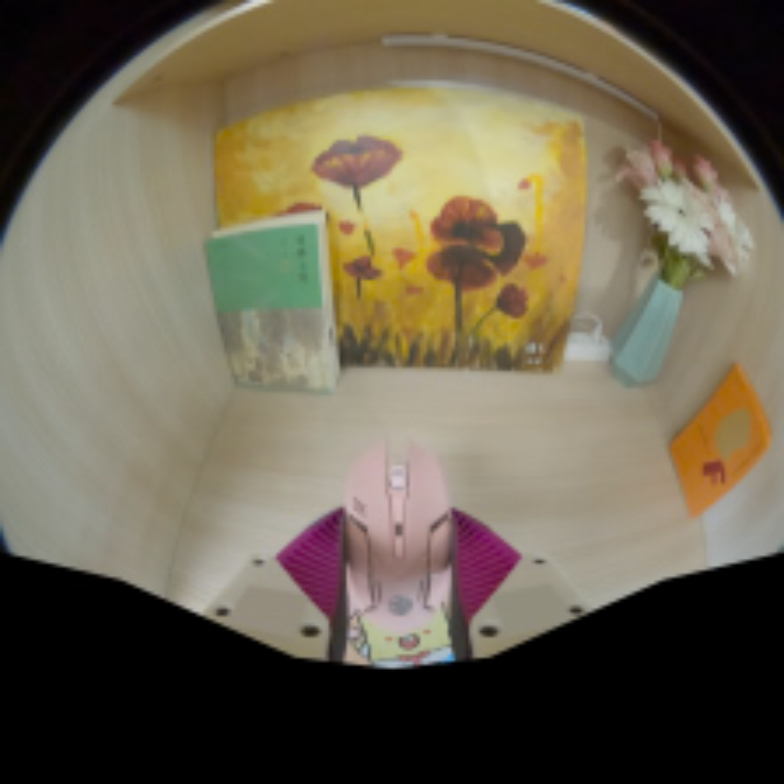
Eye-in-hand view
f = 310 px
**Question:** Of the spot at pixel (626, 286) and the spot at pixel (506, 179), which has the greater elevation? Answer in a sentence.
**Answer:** Of the spot at pixel (626, 286) and the spot at pixel (506, 179), the spot at pixel (506, 179) is higher.

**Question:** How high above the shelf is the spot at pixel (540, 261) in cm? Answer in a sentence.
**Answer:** Measured up from the shelf, the spot at pixel (540, 261) is at 17.5 centimeters.

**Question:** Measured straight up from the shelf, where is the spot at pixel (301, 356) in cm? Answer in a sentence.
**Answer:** Relative to the shelf, the height of the spot at pixel (301, 356) is 5.7 centimeters.

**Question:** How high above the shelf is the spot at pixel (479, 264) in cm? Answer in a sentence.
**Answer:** The spot at pixel (479, 264) is 16.2 centimeters above the shelf.

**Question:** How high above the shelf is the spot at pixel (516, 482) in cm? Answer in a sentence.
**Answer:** Relative to the shelf, the height of the spot at pixel (516, 482) is 0.0 centimeters.

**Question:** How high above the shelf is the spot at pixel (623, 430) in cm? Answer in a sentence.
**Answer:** The spot at pixel (623, 430) is 0.0 centimeters above the shelf.

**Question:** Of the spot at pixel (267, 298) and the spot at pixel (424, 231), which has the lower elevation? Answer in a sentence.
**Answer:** The one that's lower is the spot at pixel (267, 298).

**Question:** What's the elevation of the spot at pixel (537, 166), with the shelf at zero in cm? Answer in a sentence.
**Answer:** Relative to the shelf, the height of the spot at pixel (537, 166) is 30.0 centimeters.

